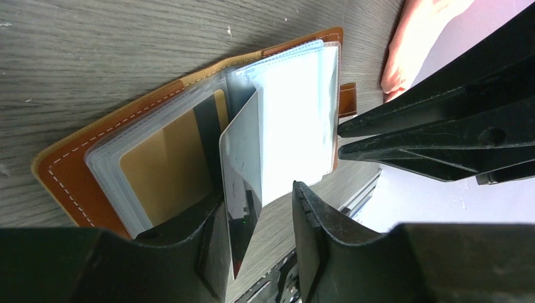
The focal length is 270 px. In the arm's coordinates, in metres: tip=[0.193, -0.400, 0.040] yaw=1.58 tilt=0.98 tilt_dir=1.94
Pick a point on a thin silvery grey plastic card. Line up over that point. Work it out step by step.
Thin silvery grey plastic card: pixel (243, 164)
Spot straight below the gripper: (254, 181)
Gap right in the picture ≈ -0.009 m
Gap up in the picture ≈ 0.018 m
Picture right, in the arm's axes = (cos(yaw), sin(yaw)) = (cos(1.58), sin(1.58)) = (-0.009, 1.000)
Picture up, in the arm's axes = (-sin(yaw), cos(yaw)) = (-1.000, -0.009)
Move = gap right × picture right + gap up × picture up = -0.009 × (-0.009, 1.000) + 0.018 × (-1.000, -0.009) = (-0.018, -0.009) m
Goal = tip + move = (0.193, -0.400) + (-0.018, -0.009) = (0.175, -0.409) m
Length of the move = √((-0.018)² + (-0.009)²) = 0.02012 m
Lined up already (within 0.02 m)? 0.02012 ≥ 0.02, so no
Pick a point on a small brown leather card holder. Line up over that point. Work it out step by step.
Small brown leather card holder: pixel (64, 177)
Spot straight below the gripper: (254, 181)
Gap right in the picture ≈ -0.076 m
Gap up in the picture ≈ 0.045 m
Picture right, in the arm's axes = (cos(yaw), sin(yaw)) = (cos(1.58), sin(1.58)) = (-0.009, 1.000)
Picture up, in the arm's axes = (-sin(yaw), cos(yaw)) = (-1.000, -0.009)
Move = gap right × picture right + gap up × picture up = -0.076 × (-0.009, 1.000) + 0.045 × (-1.000, -0.009) = (-0.044, -0.076) m
Goal = tip + move = (0.193, -0.400) + (-0.044, -0.076) = (0.149, -0.476) m
Length of the move = √((-0.044)² + (-0.076)²) = 0.088 m
Lined up already (within 0.02 m)? 0.088 ≥ 0.02, so no
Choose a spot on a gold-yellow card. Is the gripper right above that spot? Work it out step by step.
Gold-yellow card: pixel (164, 164)
Spot straight below the gripper: (254, 181)
Gap right in the picture ≈ -0.046 m
Gap up in the picture ≈ 0.035 m
Picture right, in the arm's axes = (cos(yaw), sin(yaw)) = (cos(1.58), sin(1.58)) = (-0.009, 1.000)
Picture up, in the arm's axes = (-sin(yaw), cos(yaw)) = (-1.000, -0.009)
Move = gap right × picture right + gap up × picture up = -0.046 × (-0.009, 1.000) + 0.035 × (-1.000, -0.009) = (-0.035, -0.046) m
Goal = tip + move = (0.193, -0.400) + (-0.035, -0.046) = (0.158, -0.446) m
Length of the move = √((-0.035)² + (-0.046)²) = 0.058 m
Lined up (within 0.02 m)? 0.058 ≥ 0.02, so no
